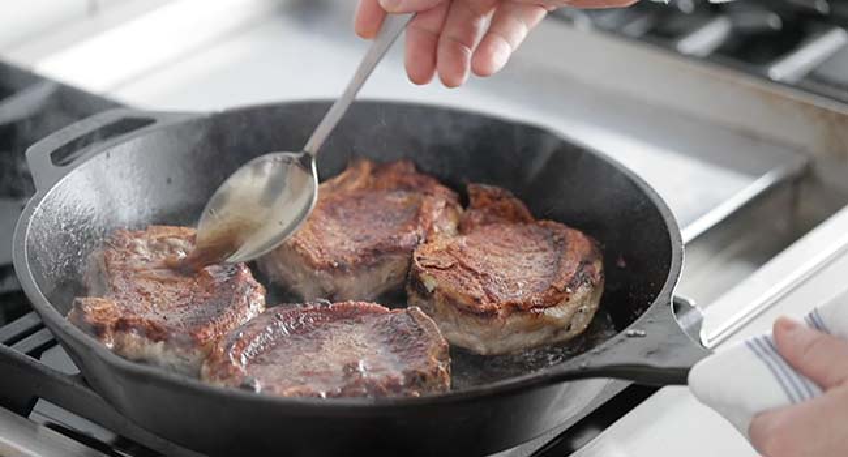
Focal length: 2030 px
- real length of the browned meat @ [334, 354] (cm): 10.1
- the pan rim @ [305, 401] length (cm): 25.1
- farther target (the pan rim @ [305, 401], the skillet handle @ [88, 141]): skillet handle
